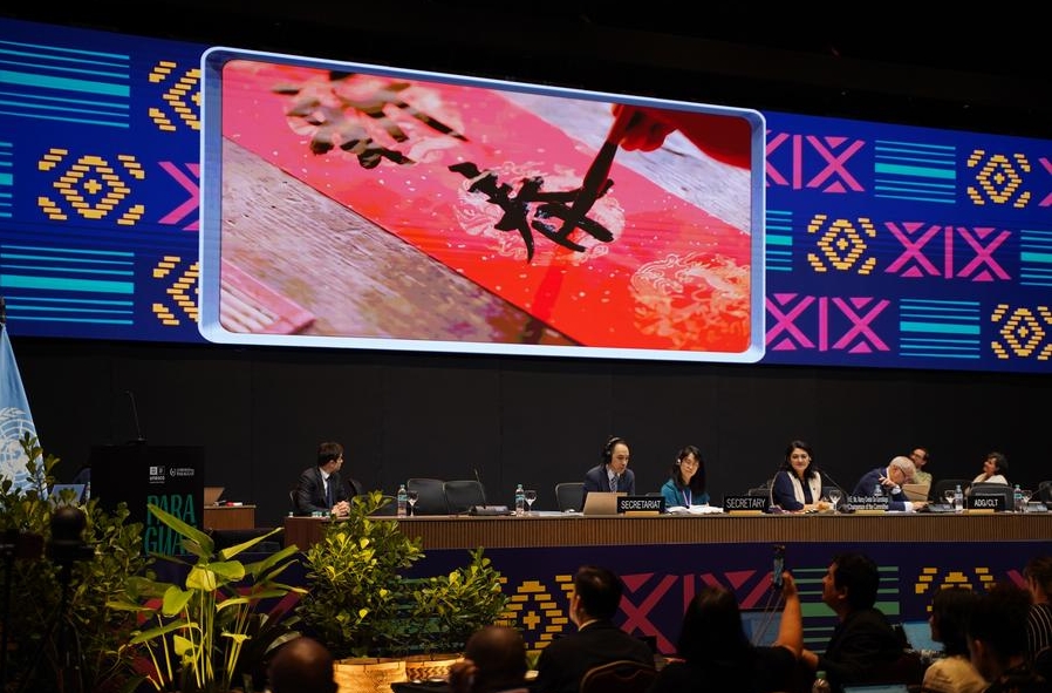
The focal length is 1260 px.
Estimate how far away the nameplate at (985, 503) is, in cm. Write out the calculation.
Edges: (966, 503), (1005, 503)
Physical span ≈ 23.2 cm
Span in the image = 1005 - 966 = 39 px
Distance = focal length × physical span / span in the image = 1260 × 23.2 / 39 = 749.5 cm
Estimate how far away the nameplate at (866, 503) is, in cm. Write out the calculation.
Edges: (844, 504), (888, 505)
Physical span ≈ 25.8 cm
Span in the image = √((888 - 844)² + (505 - 504)²) = 44 px
Distance = focal length × physical span / span in the image = 1260 × 25.8 / 44 = 738.8 cm
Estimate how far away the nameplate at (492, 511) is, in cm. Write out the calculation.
Edges: (467, 512), (512, 512)
Physical span ≈ 23.8 cm
Span in the image = 512 - 467 = 45 px
Distance = focal length × physical span / span in the image = 1260 × 23.8 / 45 = 666.4 cm
